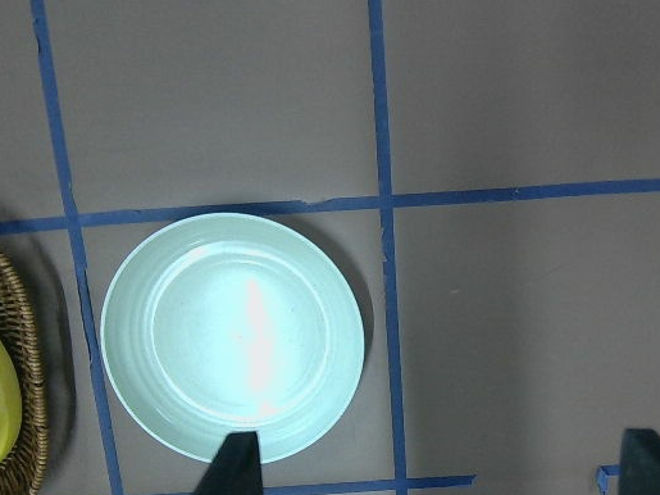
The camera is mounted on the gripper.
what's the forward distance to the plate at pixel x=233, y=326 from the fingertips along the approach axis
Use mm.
About 303 mm
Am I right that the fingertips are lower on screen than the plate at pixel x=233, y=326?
Yes
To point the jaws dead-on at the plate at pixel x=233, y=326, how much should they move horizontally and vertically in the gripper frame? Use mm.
Left by 145 mm / down by 44 mm
